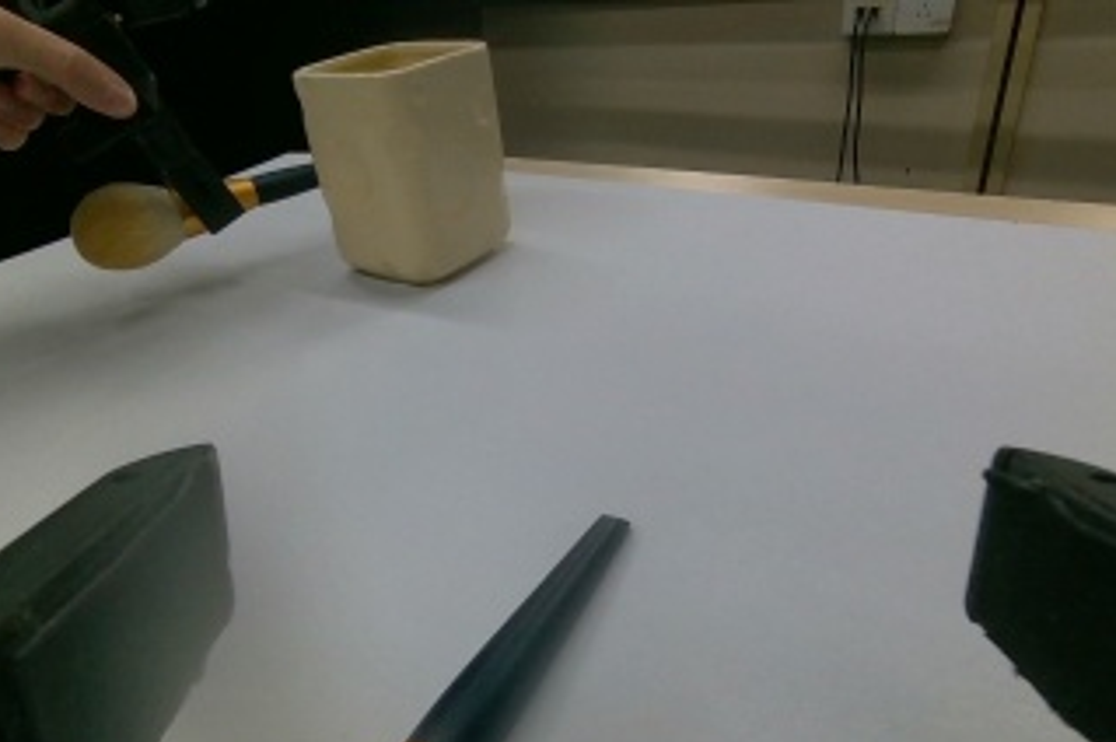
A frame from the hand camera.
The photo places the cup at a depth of 34.9 cm.
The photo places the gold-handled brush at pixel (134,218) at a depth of 38.9 cm.
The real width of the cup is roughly 9.3 cm.
